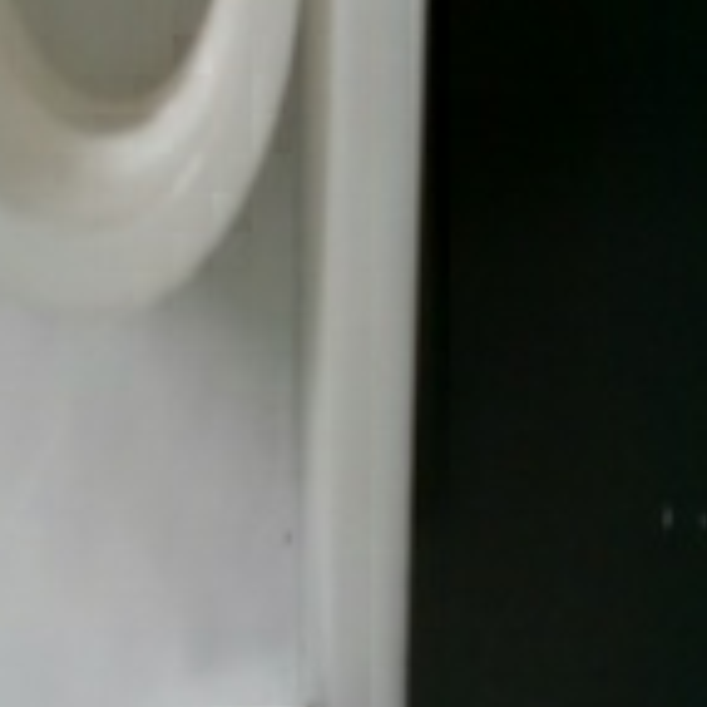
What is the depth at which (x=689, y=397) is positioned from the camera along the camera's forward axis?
4.04 inches

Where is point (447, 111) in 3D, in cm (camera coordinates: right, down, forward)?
(1.1, -1.6, 9.0)

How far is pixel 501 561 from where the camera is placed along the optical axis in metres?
0.102

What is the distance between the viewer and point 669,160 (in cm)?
9.6

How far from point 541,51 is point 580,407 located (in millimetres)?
26

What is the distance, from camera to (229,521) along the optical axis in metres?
0.105

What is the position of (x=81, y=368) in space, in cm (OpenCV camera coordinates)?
(-3.5, 0.1, 9.9)

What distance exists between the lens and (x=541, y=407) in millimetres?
99

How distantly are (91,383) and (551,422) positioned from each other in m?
0.059

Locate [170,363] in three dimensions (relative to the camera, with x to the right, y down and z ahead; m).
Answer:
(-0.024, 0.001, 0.100)

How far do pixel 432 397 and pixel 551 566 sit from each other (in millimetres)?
22

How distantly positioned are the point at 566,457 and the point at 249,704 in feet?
0.155

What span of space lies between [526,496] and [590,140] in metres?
0.026

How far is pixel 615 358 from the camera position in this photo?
10.0cm

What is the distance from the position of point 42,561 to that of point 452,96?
0.207 ft

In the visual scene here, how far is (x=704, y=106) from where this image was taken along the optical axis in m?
0.096

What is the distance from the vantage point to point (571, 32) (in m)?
0.091

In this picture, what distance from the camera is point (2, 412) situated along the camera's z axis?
9.8 cm
